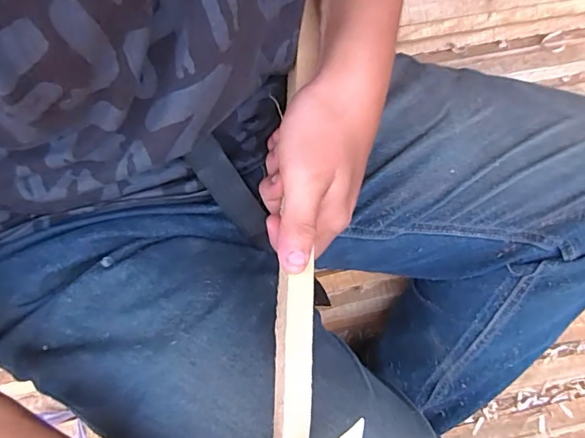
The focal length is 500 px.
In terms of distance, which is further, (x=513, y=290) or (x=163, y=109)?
(x=513, y=290)

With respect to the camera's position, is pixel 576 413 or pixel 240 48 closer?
pixel 240 48

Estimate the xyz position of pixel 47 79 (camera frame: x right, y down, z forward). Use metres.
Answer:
(-0.099, -0.056, 0.222)

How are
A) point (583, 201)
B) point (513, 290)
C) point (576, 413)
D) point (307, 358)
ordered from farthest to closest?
point (576, 413)
point (513, 290)
point (583, 201)
point (307, 358)

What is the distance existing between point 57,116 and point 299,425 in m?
0.19

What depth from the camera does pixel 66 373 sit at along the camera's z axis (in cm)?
31.2

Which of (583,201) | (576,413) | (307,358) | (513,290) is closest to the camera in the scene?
(307,358)

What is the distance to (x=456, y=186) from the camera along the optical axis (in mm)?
377

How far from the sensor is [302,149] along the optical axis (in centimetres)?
27.0

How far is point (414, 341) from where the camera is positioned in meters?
0.44

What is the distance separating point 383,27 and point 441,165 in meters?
0.13

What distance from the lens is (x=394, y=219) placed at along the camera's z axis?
39.1 cm

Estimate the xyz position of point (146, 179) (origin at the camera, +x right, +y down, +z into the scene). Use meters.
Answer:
(-0.090, -0.024, 0.330)

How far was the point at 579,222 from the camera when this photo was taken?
13.82 inches

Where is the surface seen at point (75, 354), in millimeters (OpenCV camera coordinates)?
(-126, 81, 304)

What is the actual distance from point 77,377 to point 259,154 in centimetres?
18.6

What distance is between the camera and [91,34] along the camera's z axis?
8.66 inches

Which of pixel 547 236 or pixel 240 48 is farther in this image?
pixel 547 236

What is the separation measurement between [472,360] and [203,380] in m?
0.25

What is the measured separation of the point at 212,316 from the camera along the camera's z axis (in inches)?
12.27

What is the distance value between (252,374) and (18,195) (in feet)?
0.55

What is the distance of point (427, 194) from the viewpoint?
0.38m

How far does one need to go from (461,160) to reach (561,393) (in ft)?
1.40
